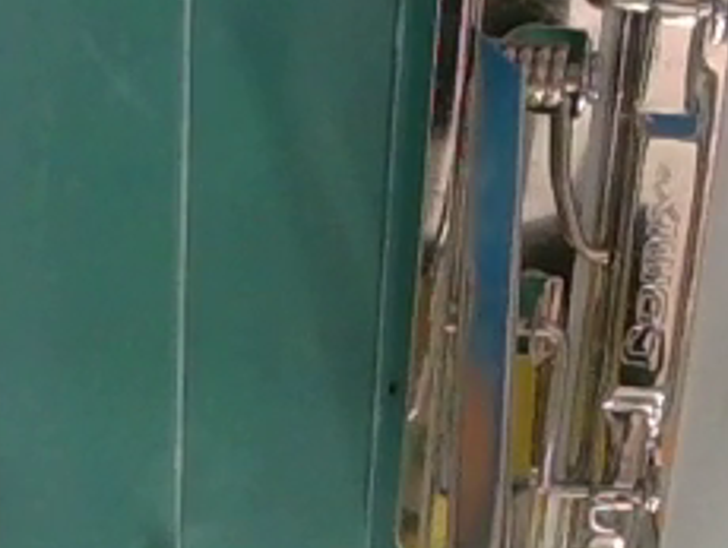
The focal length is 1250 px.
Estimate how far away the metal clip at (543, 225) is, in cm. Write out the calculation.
Actual span ≈ 2.7 cm
Endpoints: (421, 216), (702, 237)
Span in the image = √((702 - 421)² + (237 - 216)²) = 282 px
Distance from the camera = focal length · actual span / span in the image = 1250 · 2.7 / 282 = 12.0 cm
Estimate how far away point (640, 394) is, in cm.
12.3
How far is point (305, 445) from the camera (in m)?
0.126
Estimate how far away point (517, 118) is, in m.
0.107
